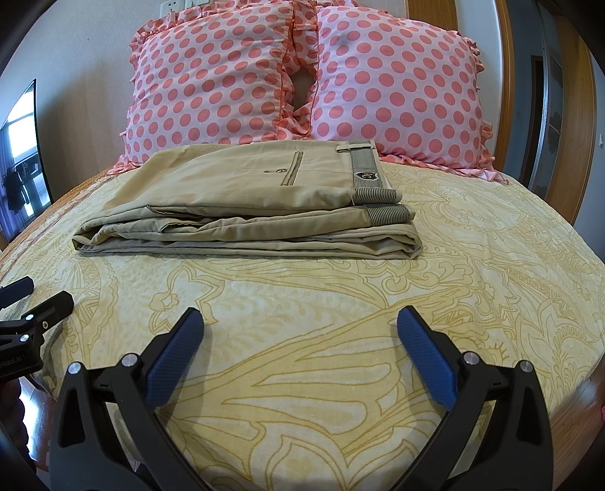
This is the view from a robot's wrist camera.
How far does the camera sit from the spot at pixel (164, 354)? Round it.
About 7cm from the camera.
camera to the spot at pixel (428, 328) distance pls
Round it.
Estimated at 8cm.
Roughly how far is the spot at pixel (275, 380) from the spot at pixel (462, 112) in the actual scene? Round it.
Around 50cm.
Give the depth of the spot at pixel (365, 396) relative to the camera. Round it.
The camera is 8cm from the spot at pixel (365, 396).
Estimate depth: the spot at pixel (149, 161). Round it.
Estimated at 26cm.
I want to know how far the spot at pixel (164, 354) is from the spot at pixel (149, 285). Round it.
Roughly 8cm in a straight line.
